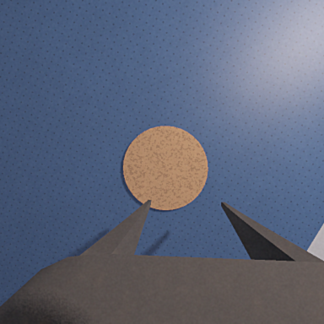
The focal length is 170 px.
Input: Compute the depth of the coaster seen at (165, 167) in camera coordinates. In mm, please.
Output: 197 mm
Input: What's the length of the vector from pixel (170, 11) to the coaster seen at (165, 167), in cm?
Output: 17.4 cm
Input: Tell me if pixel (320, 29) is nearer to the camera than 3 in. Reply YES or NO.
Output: NO
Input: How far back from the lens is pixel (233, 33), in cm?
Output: 18.0 cm
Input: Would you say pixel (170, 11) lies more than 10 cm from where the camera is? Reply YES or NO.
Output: YES
